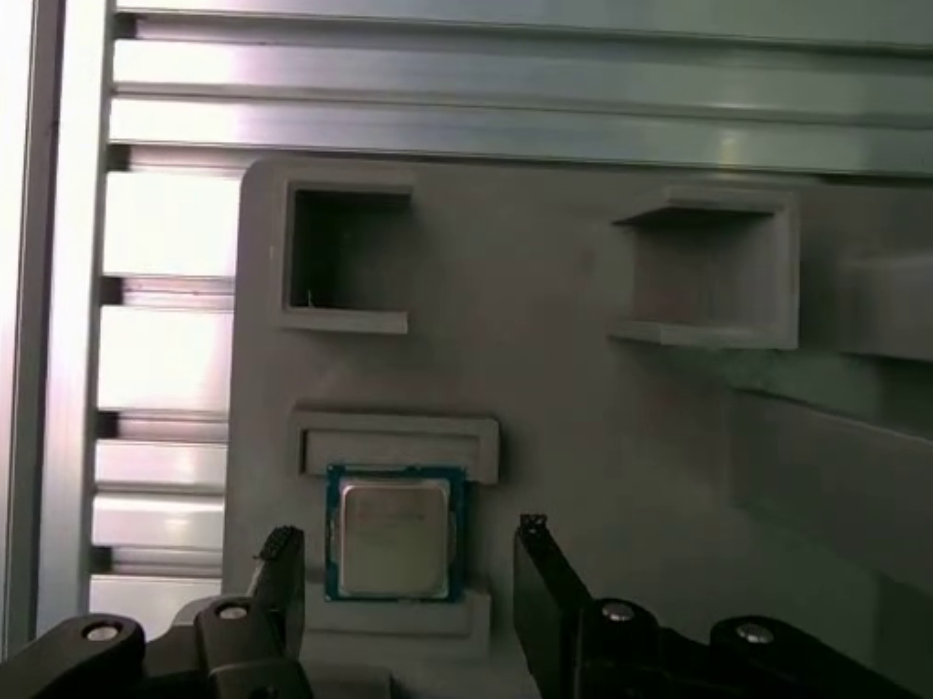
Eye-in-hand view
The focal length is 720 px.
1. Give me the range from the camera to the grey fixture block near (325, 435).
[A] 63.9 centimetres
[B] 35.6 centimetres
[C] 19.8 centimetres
[C]
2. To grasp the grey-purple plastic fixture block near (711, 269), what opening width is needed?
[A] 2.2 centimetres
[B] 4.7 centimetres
[B]
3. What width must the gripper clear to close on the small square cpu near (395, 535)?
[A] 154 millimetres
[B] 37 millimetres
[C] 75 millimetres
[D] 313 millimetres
[B]
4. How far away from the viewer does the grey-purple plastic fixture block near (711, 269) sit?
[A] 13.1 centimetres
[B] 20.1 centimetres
[B]
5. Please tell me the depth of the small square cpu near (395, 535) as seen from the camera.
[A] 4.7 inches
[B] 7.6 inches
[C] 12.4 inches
[B]
